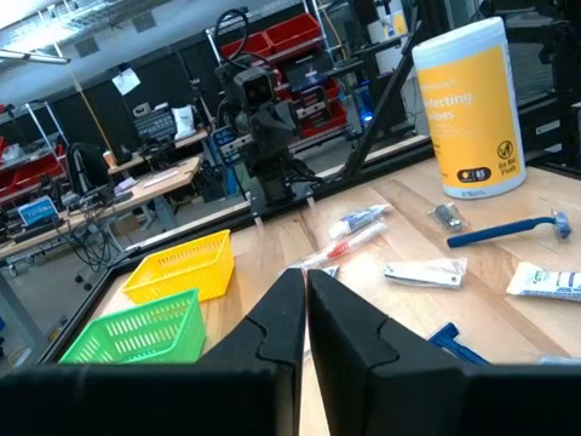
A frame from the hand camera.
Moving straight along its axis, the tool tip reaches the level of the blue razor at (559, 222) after 0.265m.
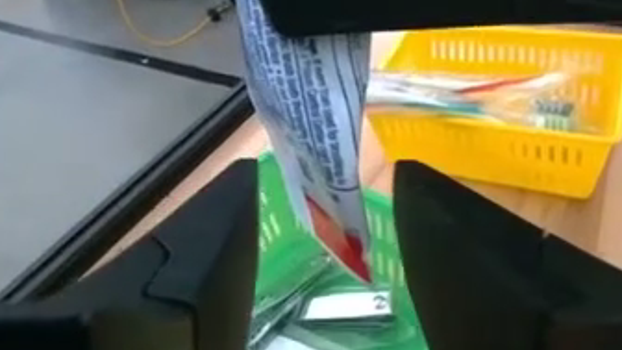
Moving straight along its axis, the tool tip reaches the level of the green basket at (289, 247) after 0.215m.
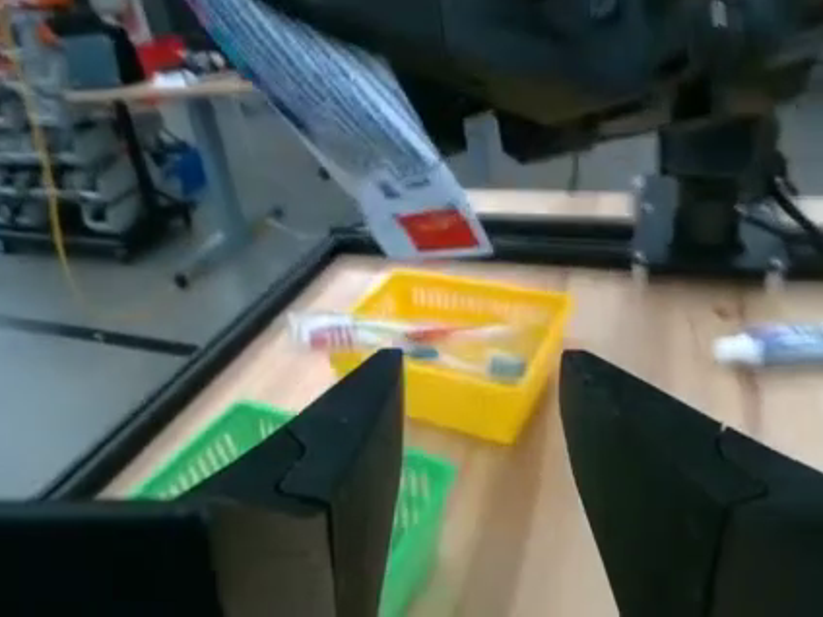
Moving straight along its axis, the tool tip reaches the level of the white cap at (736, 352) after 0.299m.
